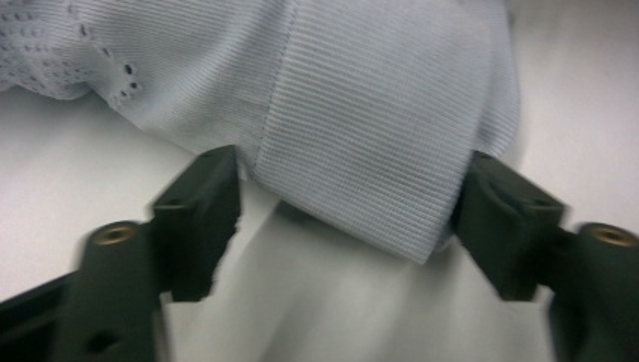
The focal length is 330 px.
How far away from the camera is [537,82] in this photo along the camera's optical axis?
0.432 feet

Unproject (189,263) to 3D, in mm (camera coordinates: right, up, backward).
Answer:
(-27, -17, -68)

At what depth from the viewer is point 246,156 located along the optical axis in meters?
0.097

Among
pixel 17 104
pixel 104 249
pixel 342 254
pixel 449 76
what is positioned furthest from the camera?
pixel 17 104

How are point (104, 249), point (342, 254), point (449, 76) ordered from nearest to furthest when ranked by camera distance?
1. point (104, 249)
2. point (449, 76)
3. point (342, 254)

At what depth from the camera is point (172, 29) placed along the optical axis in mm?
95

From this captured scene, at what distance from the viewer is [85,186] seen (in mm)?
128

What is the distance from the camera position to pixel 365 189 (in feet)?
0.286

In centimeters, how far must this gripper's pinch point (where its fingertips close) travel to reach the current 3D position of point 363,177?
2.3

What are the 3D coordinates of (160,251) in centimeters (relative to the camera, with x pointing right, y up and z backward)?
(-3.3, -1.5, -6.8)

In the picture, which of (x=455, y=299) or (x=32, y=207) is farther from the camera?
(x=32, y=207)

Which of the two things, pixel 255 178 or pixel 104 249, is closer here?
pixel 104 249

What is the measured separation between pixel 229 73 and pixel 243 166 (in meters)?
0.027

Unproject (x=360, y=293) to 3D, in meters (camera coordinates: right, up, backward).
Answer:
(0.013, -0.034, -0.100)

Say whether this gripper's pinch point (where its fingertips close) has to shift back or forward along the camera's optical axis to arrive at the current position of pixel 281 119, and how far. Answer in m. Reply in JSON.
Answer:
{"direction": "back", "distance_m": 0.022}

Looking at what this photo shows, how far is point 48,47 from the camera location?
0.358 ft

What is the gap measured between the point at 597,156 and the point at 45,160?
213mm

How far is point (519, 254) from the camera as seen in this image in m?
0.065

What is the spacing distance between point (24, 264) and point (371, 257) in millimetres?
120

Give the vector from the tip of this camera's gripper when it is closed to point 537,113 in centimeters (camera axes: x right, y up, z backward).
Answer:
(7.9, 2.1, -1.7)

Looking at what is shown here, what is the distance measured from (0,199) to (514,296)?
176 mm

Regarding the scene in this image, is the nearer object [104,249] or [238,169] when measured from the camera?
[104,249]

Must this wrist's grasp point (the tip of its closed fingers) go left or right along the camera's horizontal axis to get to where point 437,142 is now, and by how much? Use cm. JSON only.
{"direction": "right", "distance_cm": 2.5}

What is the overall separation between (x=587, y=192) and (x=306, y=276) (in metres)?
0.097

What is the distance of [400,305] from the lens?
0.098 meters

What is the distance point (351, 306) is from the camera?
9.8cm
